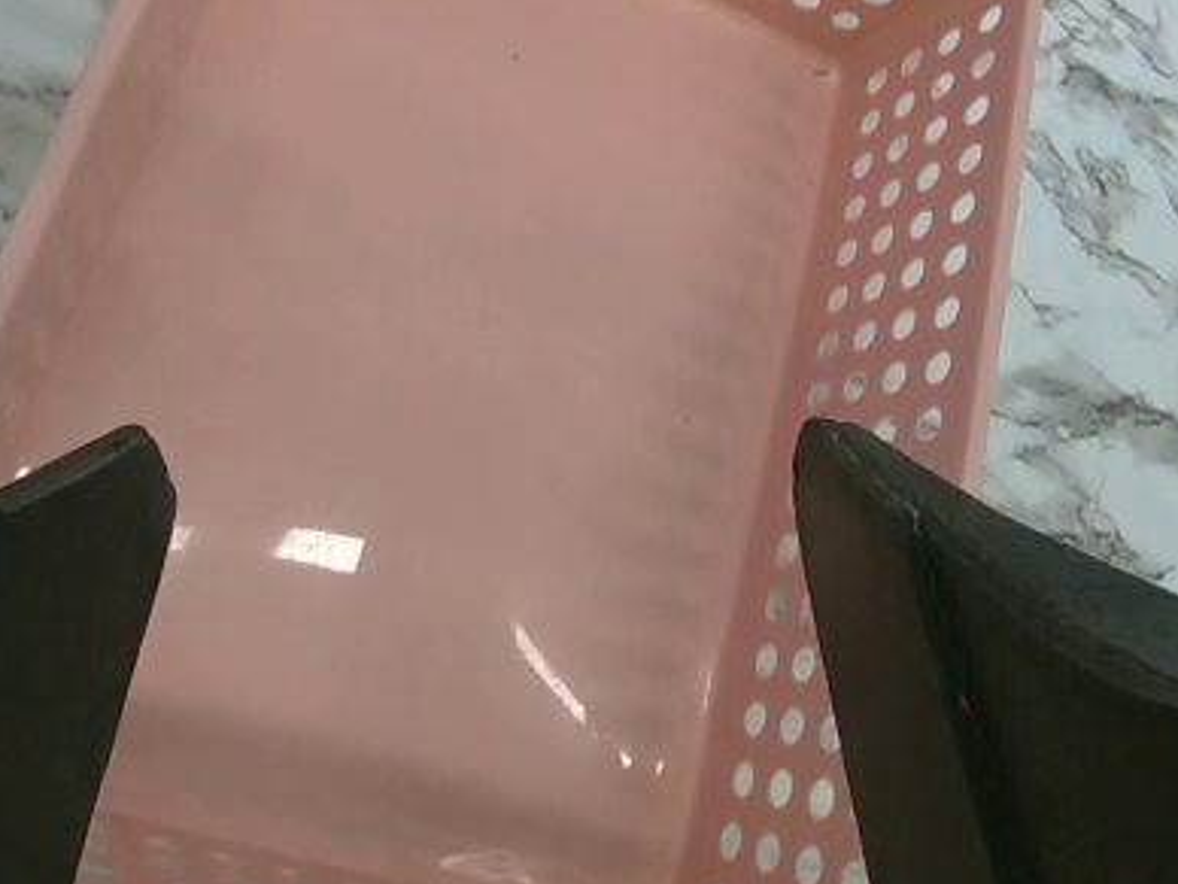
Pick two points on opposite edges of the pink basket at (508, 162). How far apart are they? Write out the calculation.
Physical size ≈ 21.1 cm
Opposite edges: (12, 235), (984, 406)
Size in the image = √((984 − 12)² + (406 − 235)²) = 987 px
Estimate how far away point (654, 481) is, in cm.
33.1
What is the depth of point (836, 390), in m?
0.33
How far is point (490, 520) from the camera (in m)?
0.31
